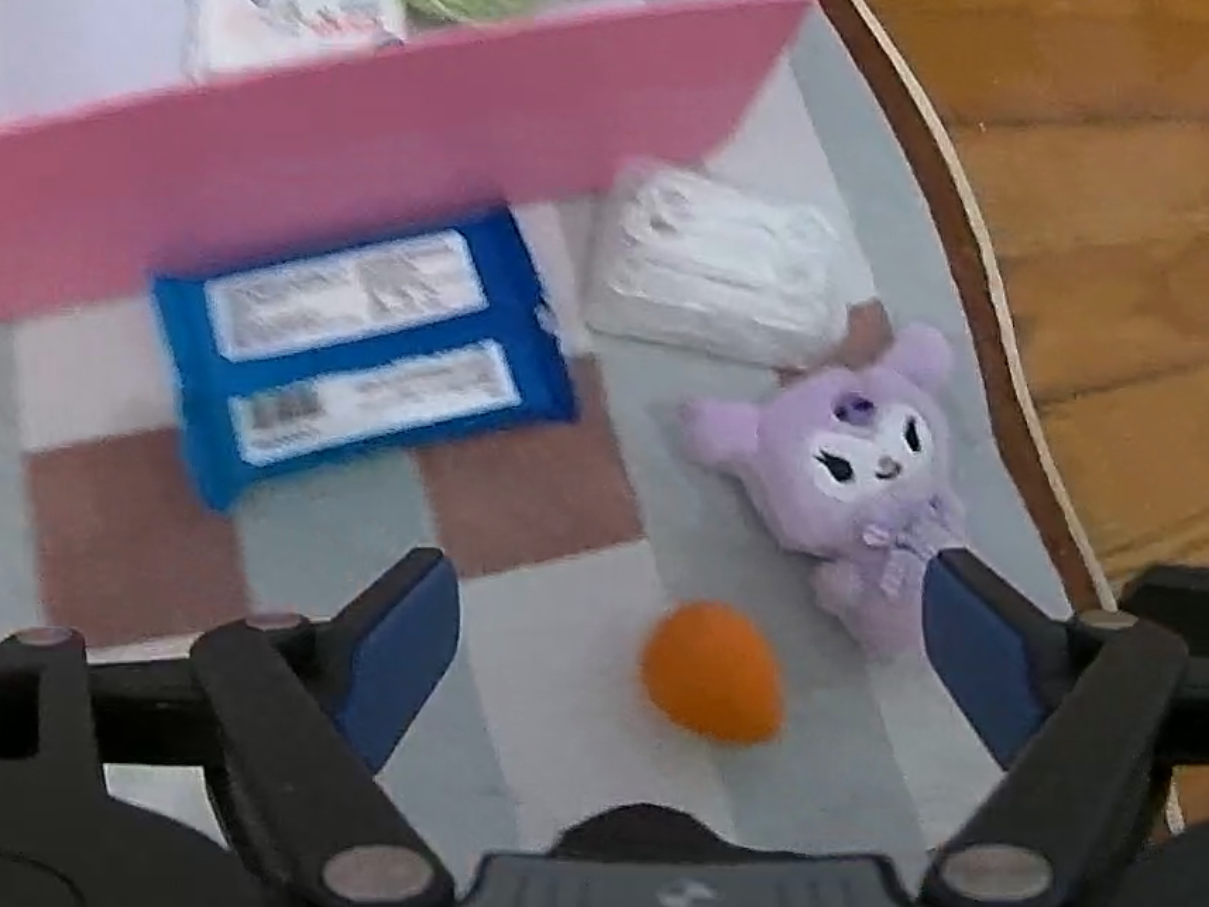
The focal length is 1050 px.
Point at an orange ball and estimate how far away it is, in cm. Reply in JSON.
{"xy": [713, 666], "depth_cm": 30.6}
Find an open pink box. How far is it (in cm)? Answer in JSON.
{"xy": [333, 157], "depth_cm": 30.1}
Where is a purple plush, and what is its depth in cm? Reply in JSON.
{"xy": [859, 469], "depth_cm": 33.9}
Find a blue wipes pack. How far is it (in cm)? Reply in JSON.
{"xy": [361, 354], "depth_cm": 32.8}
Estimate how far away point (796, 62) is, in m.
0.451
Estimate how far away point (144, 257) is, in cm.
30.8
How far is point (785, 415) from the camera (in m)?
0.345
